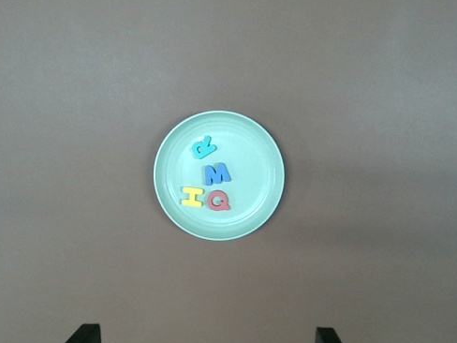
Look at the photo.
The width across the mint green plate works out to 7.9 inches.
